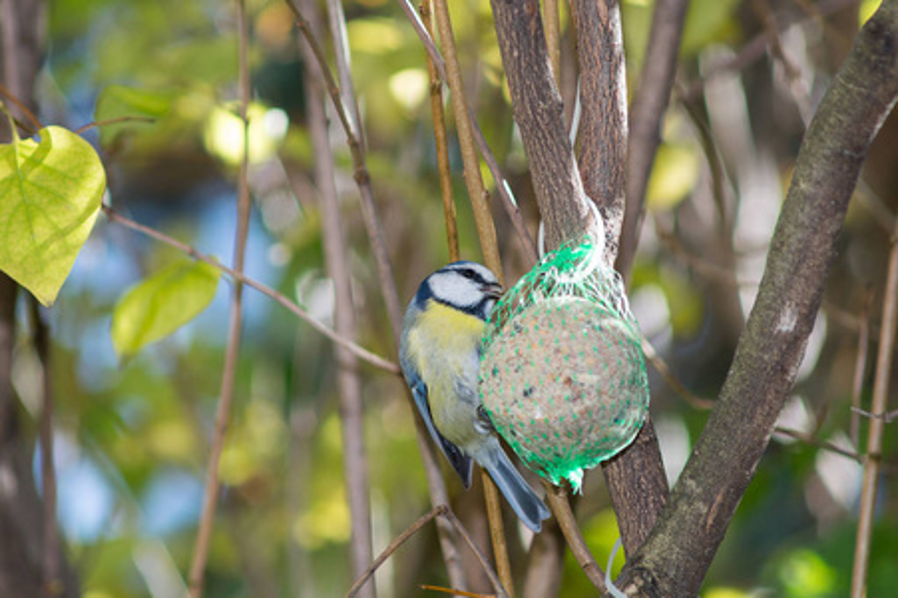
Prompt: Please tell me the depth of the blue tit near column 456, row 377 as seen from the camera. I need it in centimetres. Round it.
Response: 65 centimetres.

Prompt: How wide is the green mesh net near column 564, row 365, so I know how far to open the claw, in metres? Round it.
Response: 0.06 metres.

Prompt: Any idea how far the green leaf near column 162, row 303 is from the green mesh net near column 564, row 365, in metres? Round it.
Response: 0.16 metres.

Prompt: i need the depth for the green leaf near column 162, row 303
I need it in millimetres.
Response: 561 millimetres.

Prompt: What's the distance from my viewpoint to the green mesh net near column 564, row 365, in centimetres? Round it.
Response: 50 centimetres.

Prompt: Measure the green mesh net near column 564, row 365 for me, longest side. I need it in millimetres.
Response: 80 millimetres.

